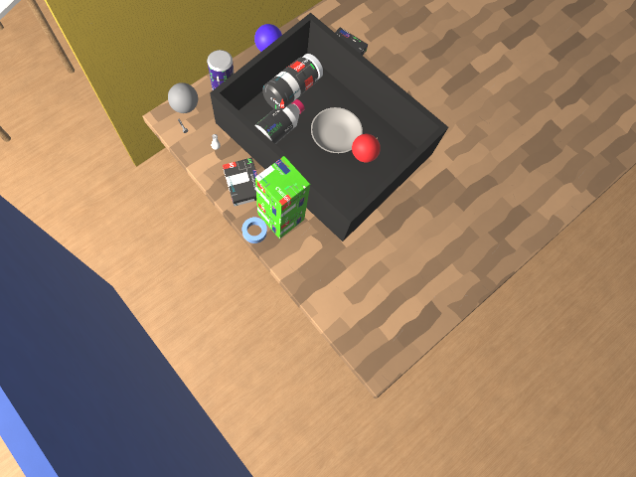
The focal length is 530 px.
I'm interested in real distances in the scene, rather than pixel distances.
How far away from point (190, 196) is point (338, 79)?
943 mm

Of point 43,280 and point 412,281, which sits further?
point 412,281

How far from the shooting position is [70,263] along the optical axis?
1299 millimetres

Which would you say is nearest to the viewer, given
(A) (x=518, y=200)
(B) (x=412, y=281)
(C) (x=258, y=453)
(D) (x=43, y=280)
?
(D) (x=43, y=280)

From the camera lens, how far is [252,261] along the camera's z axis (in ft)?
6.348

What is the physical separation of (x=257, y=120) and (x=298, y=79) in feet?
0.478

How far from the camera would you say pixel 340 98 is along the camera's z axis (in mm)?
1240

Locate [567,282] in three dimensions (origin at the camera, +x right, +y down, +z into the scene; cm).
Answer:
(93.3, 16.5, 201.4)

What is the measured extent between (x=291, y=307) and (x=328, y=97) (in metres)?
0.882

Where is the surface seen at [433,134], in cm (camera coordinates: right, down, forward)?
(23.7, -21.3, 109.5)

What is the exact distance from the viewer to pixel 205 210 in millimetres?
1983

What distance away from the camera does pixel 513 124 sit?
1.260 metres

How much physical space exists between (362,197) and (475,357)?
39.48 inches

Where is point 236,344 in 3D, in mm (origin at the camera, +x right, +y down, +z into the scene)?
(-288, 371, 1835)

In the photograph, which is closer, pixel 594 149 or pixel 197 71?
pixel 594 149

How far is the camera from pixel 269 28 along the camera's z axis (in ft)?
3.973

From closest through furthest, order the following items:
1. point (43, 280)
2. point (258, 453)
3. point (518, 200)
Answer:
point (43, 280), point (518, 200), point (258, 453)

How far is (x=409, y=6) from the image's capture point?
134.7cm

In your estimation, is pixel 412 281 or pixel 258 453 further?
pixel 258 453

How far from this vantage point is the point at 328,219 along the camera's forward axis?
3.597 ft

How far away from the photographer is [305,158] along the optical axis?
46.58 inches

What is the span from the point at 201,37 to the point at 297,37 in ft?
2.099

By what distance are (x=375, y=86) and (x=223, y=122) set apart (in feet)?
1.128
